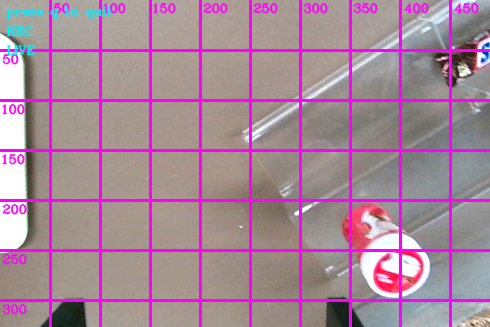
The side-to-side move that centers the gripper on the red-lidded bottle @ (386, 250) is 13.5 cm to the right.
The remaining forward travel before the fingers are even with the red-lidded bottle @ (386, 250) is 18.1 cm.
